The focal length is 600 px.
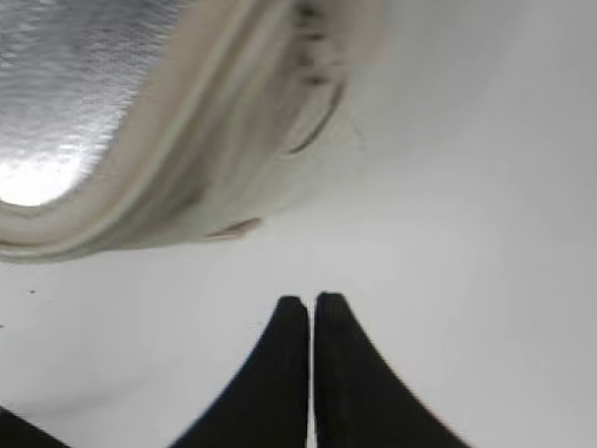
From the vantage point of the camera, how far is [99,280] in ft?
0.958

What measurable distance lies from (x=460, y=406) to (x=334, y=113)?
0.136 metres

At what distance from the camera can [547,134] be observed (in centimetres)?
23.7

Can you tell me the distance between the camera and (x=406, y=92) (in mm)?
249

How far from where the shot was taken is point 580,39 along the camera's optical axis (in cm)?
23.1

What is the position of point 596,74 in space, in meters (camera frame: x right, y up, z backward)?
(0.116, 0.058, -0.231)

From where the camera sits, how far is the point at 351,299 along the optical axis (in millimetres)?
262

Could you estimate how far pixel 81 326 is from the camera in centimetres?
29.6

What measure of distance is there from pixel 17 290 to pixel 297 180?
153 mm

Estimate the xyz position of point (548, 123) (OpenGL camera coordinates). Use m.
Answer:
(0.099, 0.040, -0.237)

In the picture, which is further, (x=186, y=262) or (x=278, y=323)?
(x=186, y=262)

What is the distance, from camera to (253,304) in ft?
0.898

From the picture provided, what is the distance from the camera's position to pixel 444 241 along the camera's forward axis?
0.822 feet

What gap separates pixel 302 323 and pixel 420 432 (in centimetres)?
3.5

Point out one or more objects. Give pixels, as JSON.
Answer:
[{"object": "bag", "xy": [229, 107]}]

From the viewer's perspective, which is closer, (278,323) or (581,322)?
(278,323)

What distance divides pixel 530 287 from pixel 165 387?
0.171 meters
